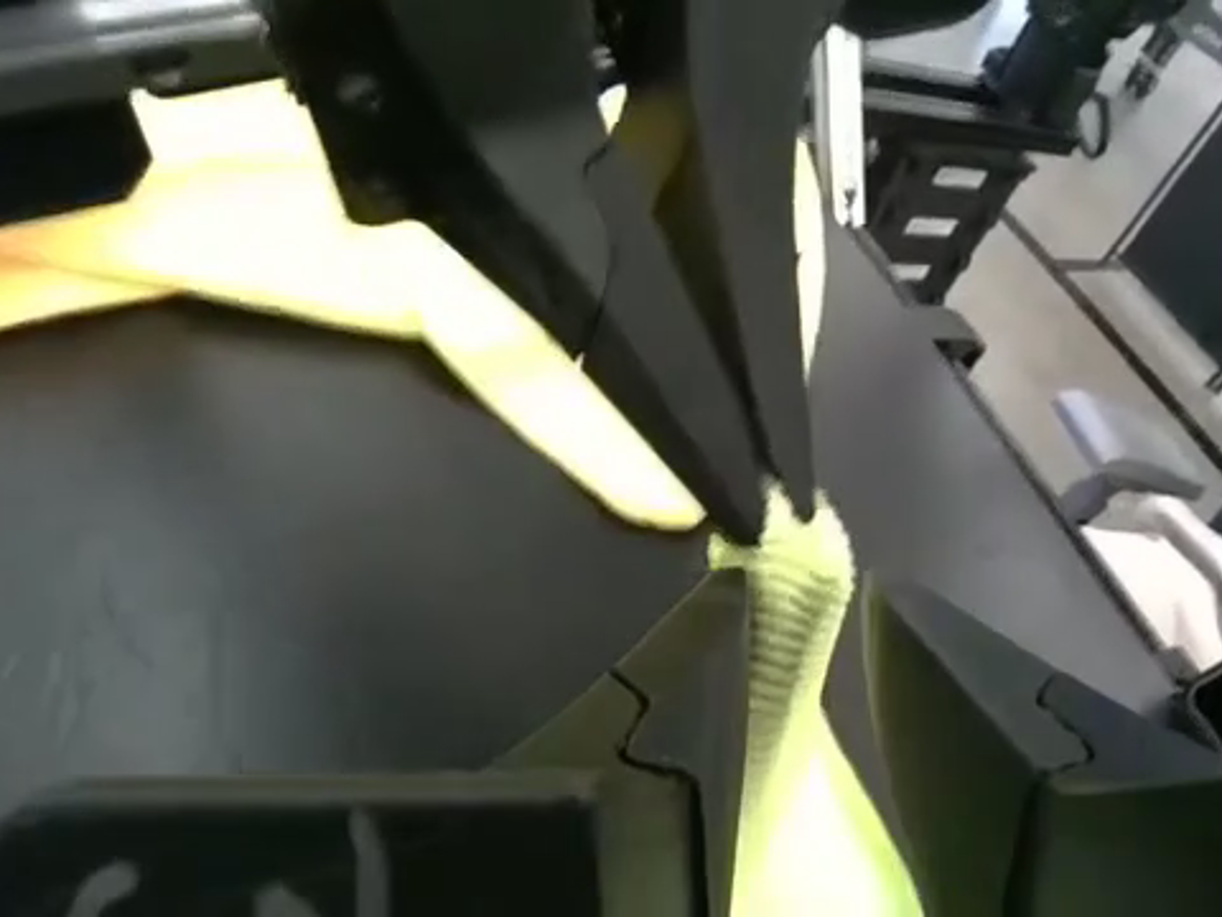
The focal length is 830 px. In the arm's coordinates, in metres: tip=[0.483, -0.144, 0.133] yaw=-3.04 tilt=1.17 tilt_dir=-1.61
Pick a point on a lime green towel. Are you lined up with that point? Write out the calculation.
Lime green towel: pixel (782, 599)
Going straight down, the gripper lands at: (788, 647)
Gap right in the image ≈ -0.001 m
Gap up in the image ≈ 0.006 m
Image right, in the arm's axes = (cos(yaw), sin(yaw)) = (cos(-3.04), sin(-3.04)) = (-0.995, -0.101)
Image up, in the arm's axes = (-sin(yaw), cos(yaw)) = (0.101, -0.995)
Move = gap right × image right + gap up × image up = -0.001 × (-0.995, -0.101) + 0.006 × (0.101, -0.995) = (0.002, -0.006) m
Target = tip + move = (0.483, -0.144) + (0.002, -0.006) = (0.485, -0.150) m
Distance to move = √(0.002² + (-0.006)²) = 0.006 m
Lined up (within 0.02 m)? 0.006 < 0.02, so yes
